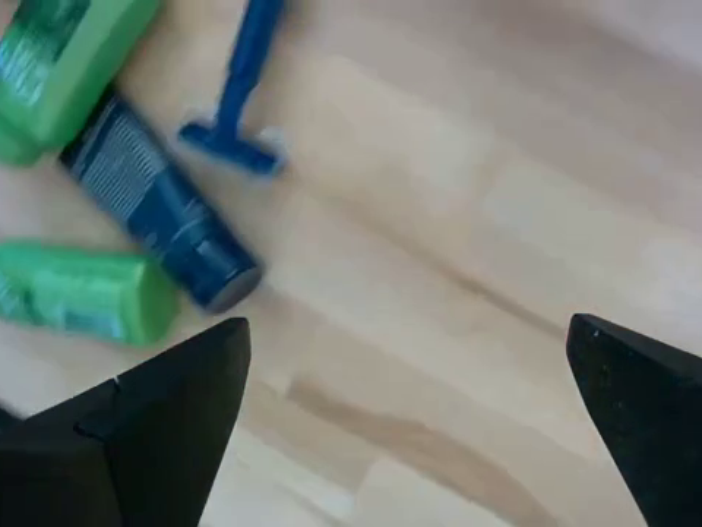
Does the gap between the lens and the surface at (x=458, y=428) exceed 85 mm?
yes
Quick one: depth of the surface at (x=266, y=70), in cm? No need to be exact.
18 cm
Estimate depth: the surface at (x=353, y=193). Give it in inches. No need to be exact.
7 in
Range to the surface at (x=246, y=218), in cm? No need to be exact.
19 cm
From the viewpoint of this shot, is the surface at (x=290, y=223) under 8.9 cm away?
no
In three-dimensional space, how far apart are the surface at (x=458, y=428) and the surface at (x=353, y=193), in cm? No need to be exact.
10 cm
